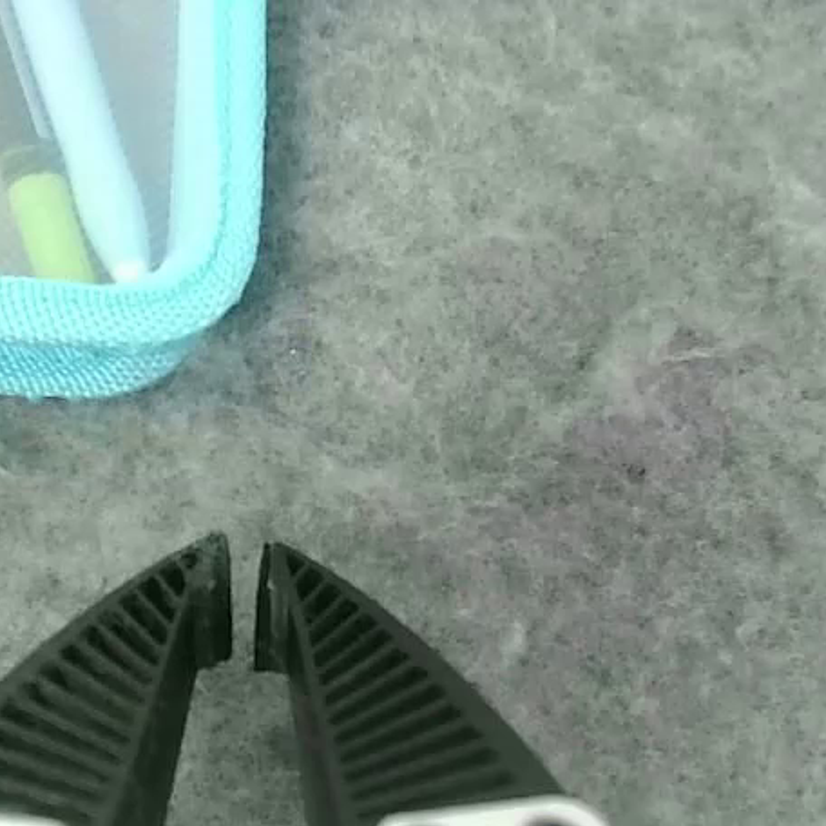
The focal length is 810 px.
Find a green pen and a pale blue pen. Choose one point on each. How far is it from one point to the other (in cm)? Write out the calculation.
Green pen: at (49, 225), depth ≈ 15.1 cm
Pale blue pen: at (87, 153), depth ≈ 15.3 cm
Gap across the image ≈ 1.6 cm
Depth gap = 15.3 − 15.1 = 0.2 cm
Distance = √(gap across the image² + depth gap²) = √(1.6² + 0.2²) = 1.6 cm
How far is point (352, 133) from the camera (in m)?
0.160
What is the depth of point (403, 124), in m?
0.161
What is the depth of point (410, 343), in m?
0.154
